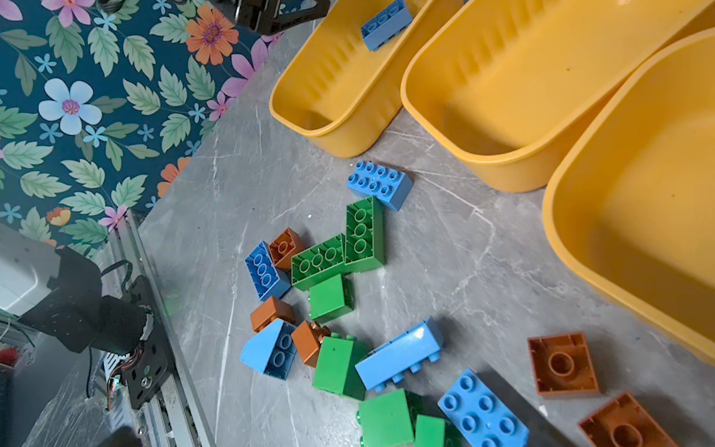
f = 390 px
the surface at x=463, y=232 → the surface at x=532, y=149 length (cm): 9.4
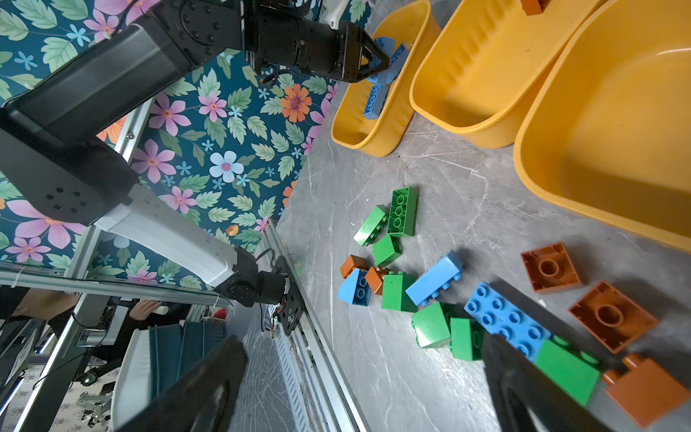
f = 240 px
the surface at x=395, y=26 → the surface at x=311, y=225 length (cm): 42.0
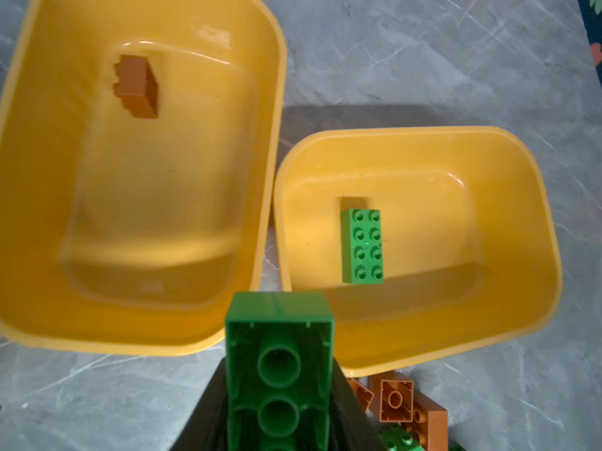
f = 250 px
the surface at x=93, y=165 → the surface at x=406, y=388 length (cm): 32.1
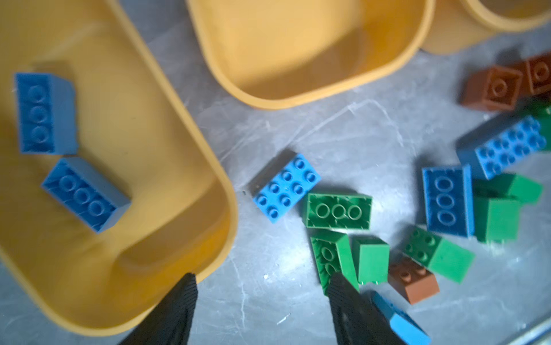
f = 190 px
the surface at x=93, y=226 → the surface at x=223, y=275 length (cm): 13.0
